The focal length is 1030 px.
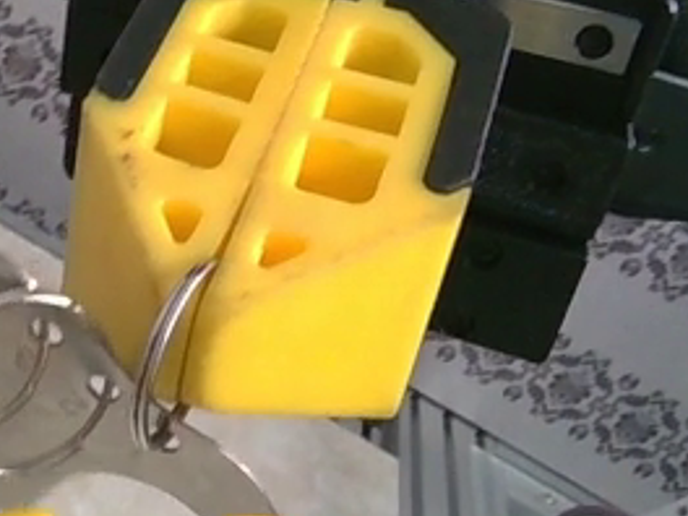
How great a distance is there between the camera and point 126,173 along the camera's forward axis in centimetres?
12.3

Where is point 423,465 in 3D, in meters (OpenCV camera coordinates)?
(0.053, 0.146, 0.764)

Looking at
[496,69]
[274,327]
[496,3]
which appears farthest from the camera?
[496,3]

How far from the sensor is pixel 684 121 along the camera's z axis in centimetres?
25.7

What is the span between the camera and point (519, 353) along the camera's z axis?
0.196 m

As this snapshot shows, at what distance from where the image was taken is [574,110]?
0.610ft

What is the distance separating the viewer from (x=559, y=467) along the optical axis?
862 mm

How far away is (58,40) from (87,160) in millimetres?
624

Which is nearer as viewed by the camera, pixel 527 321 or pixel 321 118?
pixel 321 118

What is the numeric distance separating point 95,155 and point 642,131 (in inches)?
6.41

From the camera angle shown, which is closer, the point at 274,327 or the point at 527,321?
the point at 274,327

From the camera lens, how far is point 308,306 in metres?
0.119

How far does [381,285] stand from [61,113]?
660 millimetres

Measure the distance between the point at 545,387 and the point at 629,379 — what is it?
0.059 m

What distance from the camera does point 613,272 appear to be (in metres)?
0.781

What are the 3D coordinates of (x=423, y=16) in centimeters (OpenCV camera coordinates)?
(1.1, -3.5, 15.0)

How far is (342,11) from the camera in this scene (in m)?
0.148
